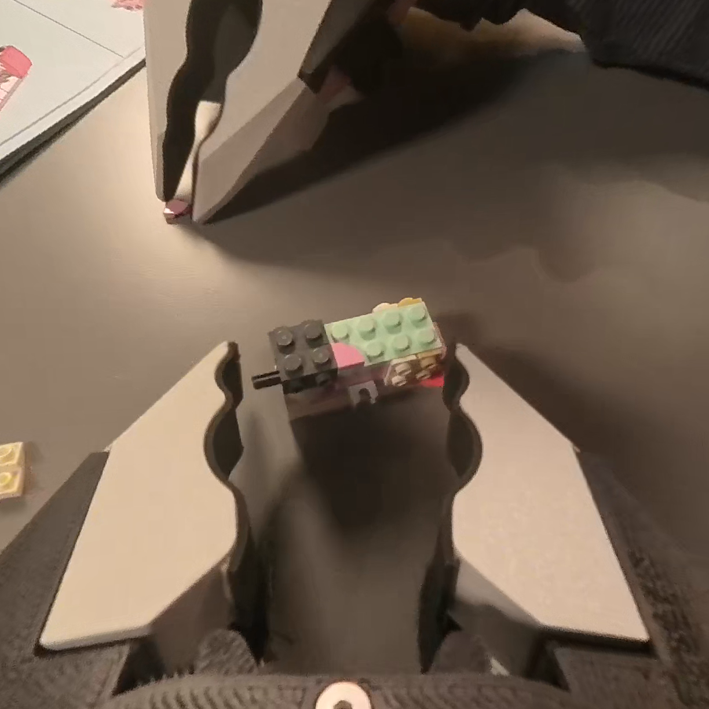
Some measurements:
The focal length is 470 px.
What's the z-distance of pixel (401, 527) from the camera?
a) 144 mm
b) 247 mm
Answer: a)
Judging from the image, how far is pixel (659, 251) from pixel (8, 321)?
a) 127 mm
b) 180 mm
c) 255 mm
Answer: c)
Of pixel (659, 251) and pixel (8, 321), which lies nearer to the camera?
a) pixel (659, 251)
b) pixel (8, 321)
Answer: b)
